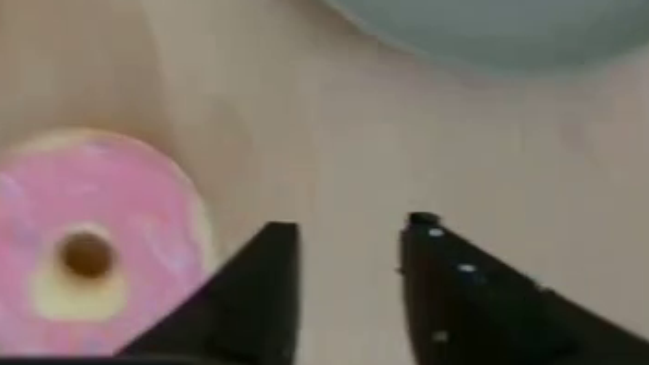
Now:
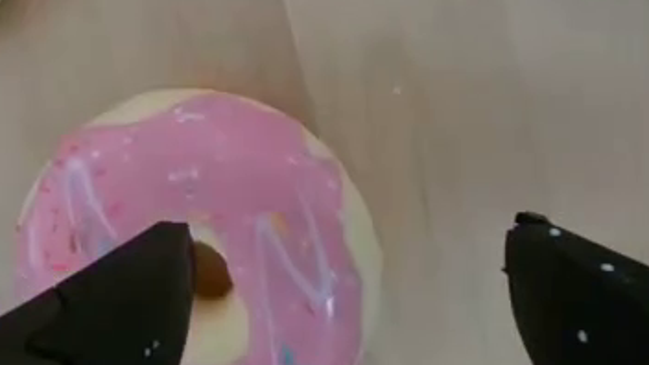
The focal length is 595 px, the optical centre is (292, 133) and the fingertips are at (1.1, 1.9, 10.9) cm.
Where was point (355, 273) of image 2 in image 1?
[200, 257]
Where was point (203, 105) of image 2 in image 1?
[102, 143]
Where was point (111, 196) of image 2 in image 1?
[34, 202]
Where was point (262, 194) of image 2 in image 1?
[144, 204]
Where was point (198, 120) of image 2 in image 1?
[98, 151]
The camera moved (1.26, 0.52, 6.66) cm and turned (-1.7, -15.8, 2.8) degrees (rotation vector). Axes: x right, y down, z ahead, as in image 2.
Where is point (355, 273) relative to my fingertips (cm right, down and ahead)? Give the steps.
Same point in image 1: (200, 257)
Lens distortion: small
Corrected for the turn = (200, 257) rotated by (1.7, 15.8, -2.8) degrees = (371, 239)
Shift in y = 239 - 273 = -34 px
Pixels from centre = 239 - 133 = 106 px
Depth = (focal length · move down - pixels from centre · move ahead) / shift = (595 · 0.52 - 106 · 6.66) / (-34) = (309.4 - 705.96) / (-34) = -396.56 / (-34) = 11.7 cm
Right of the camera = (x - centre x) · depth / focal length = (355 - 292) · 11.7 / 595 = 1.2 cm
Down from the camera = (y - centre y) · depth / focal length = (273 - 133) · 11.7 / 595 = 2.8 cm
Offset = (right, down, depth) - fingertips = (1.2, 2.8, 11.7) - (1.1, 1.9, 10.9) = (0.1, 0.9, 0.8) cm
Between the fingers? maybe
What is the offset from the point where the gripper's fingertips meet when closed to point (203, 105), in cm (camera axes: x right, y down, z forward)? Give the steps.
Same point in image 1: (102, 143)
Lens distortion: small
Corrected for the turn = (102, 143) rotated by (1.7, 15.8, -2.8) degrees = (272, 130)
Shift in x = 272 - 203 = 69 px
Pixels from centre = 272 - 292 = -20 px
Depth = (focal length · move right - pixels from centre · move ahead) / shift = (595 · 1.26 - (-20) · 6.66) / 69 = (749.7 - (-133.2)) / 69 = 882.9 / 69 = 12.8 cm
Right of the camera = (x - centre x) · depth / focal length = (203 - 292) · 12.8 / 595 = -1.9 cm
Down from the camera = (y - centre y) · depth / focal length = (105 - 133) · 12.8 / 595 = -0.6 cm
Offset = (right, down, depth) - fingertips = (-1.9, -0.6, 12.8) - (1.1, 1.9, 10.9) = (-3.0, -2.5, 1.9) cm
Between the fingers? no
